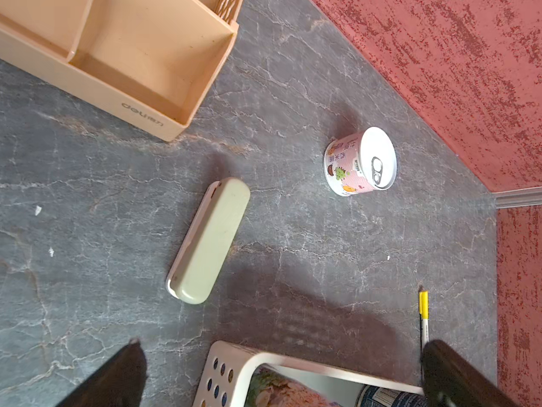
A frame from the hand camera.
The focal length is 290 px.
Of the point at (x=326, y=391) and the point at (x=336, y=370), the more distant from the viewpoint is the point at (x=326, y=391).
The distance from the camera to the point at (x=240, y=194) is 25.9 centimeters.
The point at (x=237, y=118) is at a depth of 31.4 centimeters.
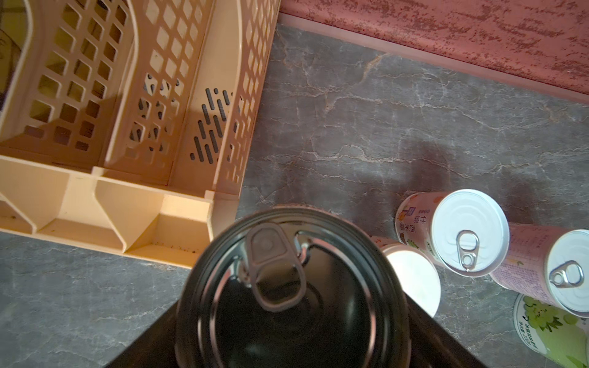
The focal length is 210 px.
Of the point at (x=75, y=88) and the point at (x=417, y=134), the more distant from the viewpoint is the point at (x=417, y=134).
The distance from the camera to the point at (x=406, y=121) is 26.2 centimeters.
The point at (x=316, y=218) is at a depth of 8.0 centimeters.
